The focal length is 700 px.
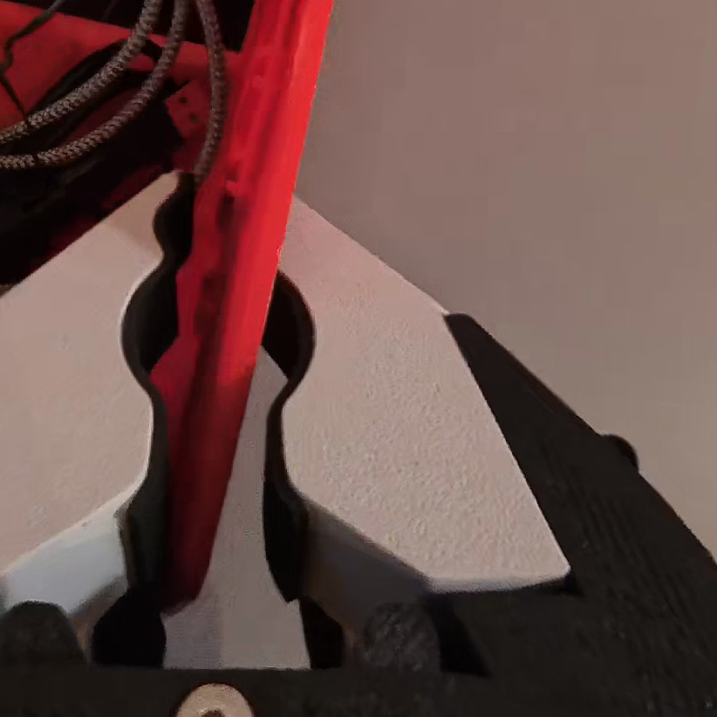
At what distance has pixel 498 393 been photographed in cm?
9.0

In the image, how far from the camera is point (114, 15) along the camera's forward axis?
0.182 metres

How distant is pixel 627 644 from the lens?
6.9cm

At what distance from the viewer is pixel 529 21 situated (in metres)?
0.236

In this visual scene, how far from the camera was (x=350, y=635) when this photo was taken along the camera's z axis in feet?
0.287

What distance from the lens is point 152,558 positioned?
0.080m

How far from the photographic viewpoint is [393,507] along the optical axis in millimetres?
75

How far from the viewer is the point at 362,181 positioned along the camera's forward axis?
0.212 metres
